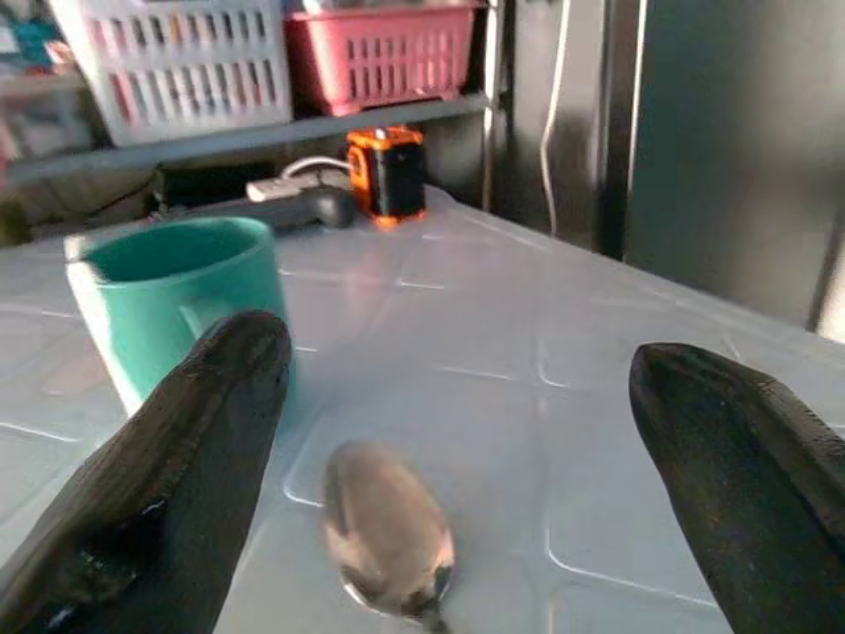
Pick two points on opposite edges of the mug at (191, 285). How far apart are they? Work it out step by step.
Actual size ≈ 8.0 cm
Endpoints: (89, 333), (274, 248)
Size in the image = √((274 - 89)² + (333 - 248)²) = 204 px
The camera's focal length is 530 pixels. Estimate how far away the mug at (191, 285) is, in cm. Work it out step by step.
Depth = focal length · actual size / size in the image = 530 · 8.0 / 204 = 20.8 cm
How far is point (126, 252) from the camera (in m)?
0.242
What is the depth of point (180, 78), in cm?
60.5
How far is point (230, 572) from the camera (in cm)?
7.5
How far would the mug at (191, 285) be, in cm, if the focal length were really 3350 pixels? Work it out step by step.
Depth = focal length · actual size / size in the image = 3350 · 8.0 / 204 = 131.4 cm
